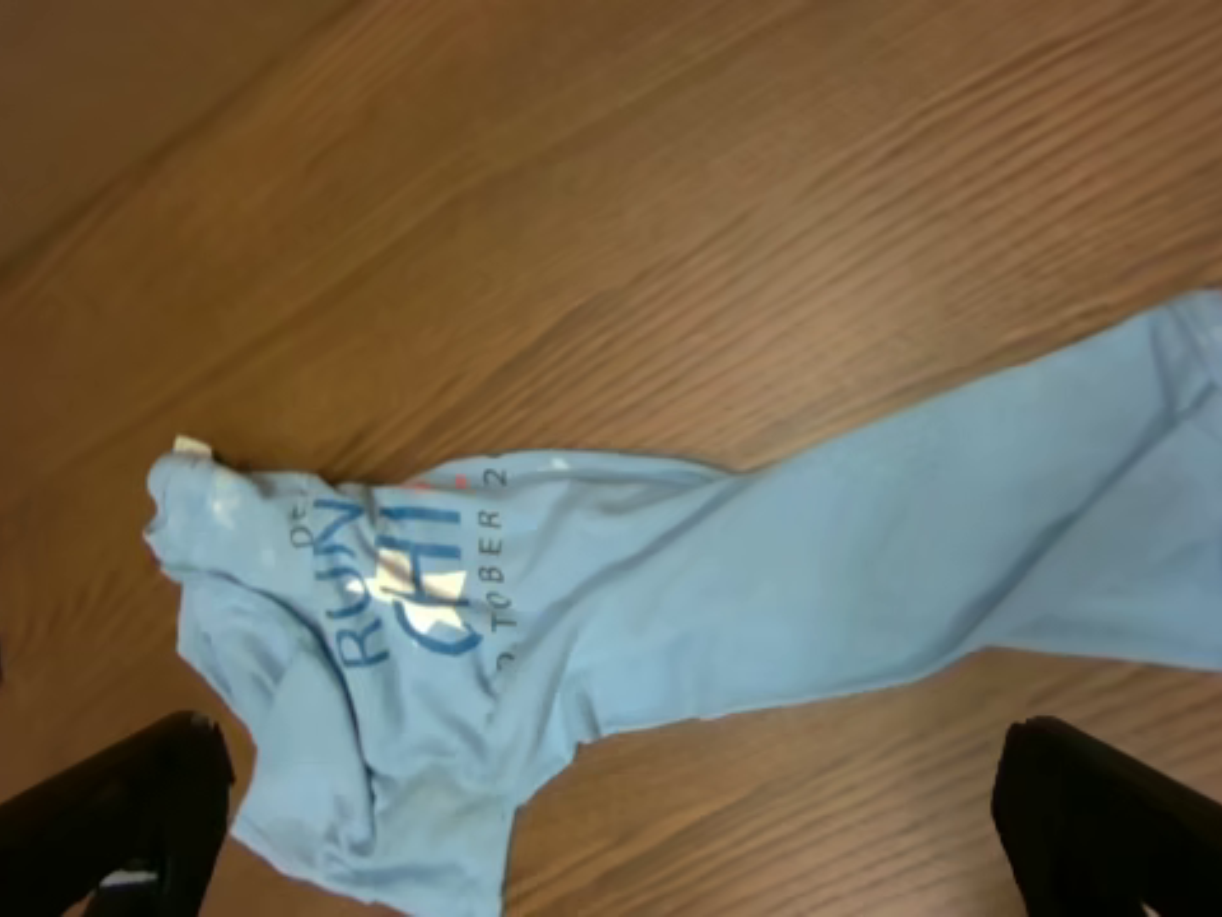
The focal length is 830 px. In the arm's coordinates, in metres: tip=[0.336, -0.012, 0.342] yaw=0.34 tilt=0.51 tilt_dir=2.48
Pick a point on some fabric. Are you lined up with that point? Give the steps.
Fabric: pixel (446, 625)
Spot straight below the gripper: (810, 525)
Error right in the image ≈ -0.206 m
Error up in the image ≈ -0.065 m
Image right, in the arm's axes = (cos(yaw), sin(yaw)) = (cos(0.34), sin(0.34)) = (0.943, 0.333)
Image up, in the arm's axes = (-sin(yaw), cos(yaw)) = (-0.333, 0.943)
Move = error right * image right + error up * image up = -0.206 * (0.943, 0.333) + (-0.065) * (-0.333, 0.943) = (-0.173, -0.130) m
Target = tip + move = (0.336, -0.012) + (-0.173, -0.130) = (0.163, -0.142) m
Distance to move = sqrt((-0.173)^2 + (-0.130)^2) = 0.216 m
Lined up (within 0.02 m)? 0.216 >= 0.02, so no
